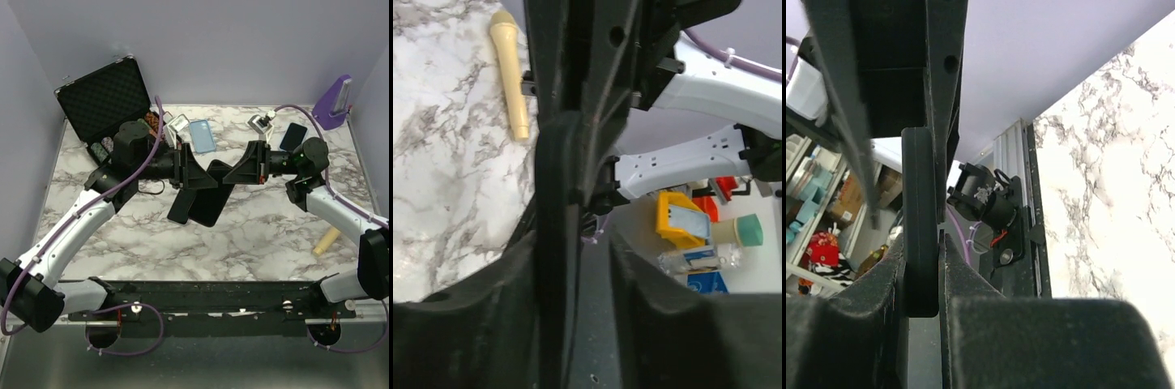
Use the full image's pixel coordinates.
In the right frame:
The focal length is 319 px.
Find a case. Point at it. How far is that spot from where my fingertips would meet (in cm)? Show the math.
Where the fingertips would meet: pixel (927, 238), depth ~ 14.9 cm
Case: pixel (920, 211), depth ~ 11.1 cm
Ahead = object depth - fingertip depth = 11.1 - 14.9 = -3.8 cm
Right of the fingertips ~ -0.1 cm
Down from the fingertips ~ -1.4 cm
Straight-line distance = sqrt(ahead**2 + right**2 + down**2) = sqrt((-3.8)**2 + (-0.1)**2 + (-1.4)**2) = 4.1 cm
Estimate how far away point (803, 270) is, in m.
2.034
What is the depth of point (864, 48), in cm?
17.4
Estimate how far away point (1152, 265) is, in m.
0.364
